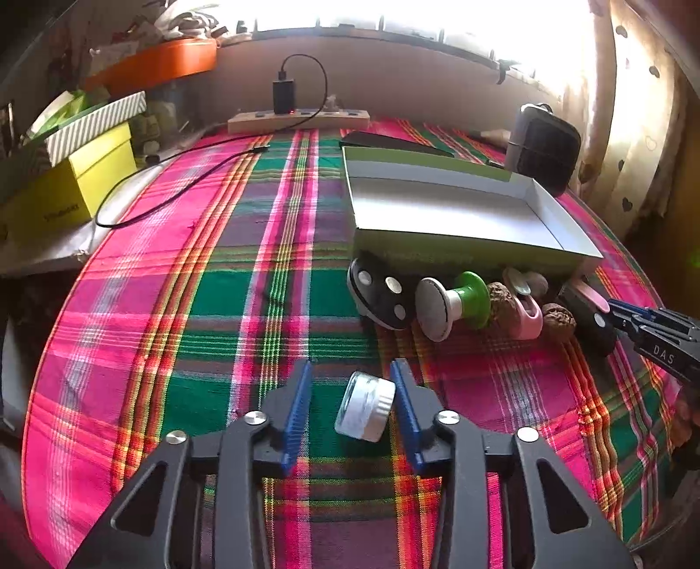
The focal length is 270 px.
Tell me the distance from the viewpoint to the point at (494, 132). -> Its depth is about 46.9 cm.
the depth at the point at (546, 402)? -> Estimated at 12.2 cm.
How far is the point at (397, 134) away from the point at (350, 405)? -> Best guess: 47.2 cm.
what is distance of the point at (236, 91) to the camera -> Its depth is about 43.5 cm.
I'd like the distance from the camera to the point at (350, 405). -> It's about 9.9 cm away.
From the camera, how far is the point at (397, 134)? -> 41.9 cm from the camera.
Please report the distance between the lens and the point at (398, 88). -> It's about 46.8 cm away.
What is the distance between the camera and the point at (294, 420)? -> Estimated at 7.8 cm.
